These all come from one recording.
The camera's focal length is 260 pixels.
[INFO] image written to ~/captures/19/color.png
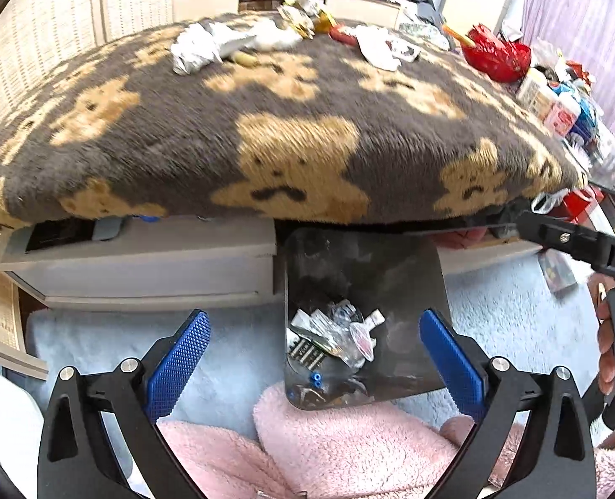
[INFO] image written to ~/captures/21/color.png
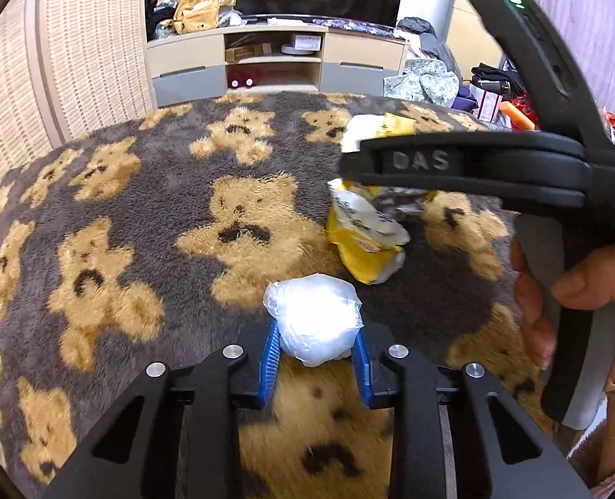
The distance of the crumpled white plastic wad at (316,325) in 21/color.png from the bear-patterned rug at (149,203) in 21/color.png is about 17.8 centimeters.
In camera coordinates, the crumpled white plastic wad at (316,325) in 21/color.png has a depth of 9.8 centimeters.
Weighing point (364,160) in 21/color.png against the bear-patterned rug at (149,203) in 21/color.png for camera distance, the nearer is point (364,160) in 21/color.png.
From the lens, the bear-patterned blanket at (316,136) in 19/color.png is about 15.4 centimeters away.
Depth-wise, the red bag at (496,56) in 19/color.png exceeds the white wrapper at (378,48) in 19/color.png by 11.8 centimeters.
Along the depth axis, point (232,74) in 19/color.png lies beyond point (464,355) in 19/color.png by 10.9 centimeters.
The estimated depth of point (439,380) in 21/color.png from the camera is 6.8 centimeters.
